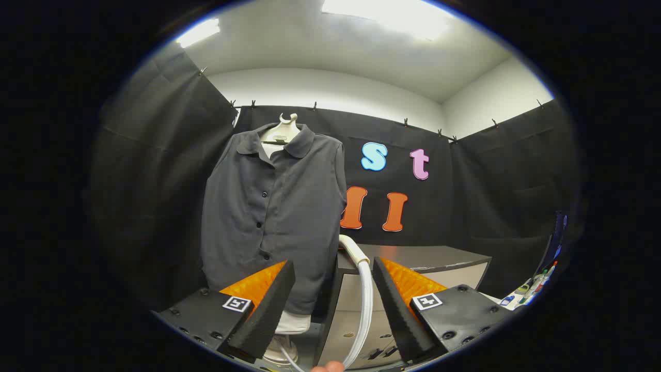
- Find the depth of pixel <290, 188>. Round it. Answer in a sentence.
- It's roughly 48 cm from the lens.
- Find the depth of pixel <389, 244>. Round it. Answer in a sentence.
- It's roughly 115 cm from the lens.
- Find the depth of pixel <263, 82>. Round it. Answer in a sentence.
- It's roughly 179 cm from the lens.
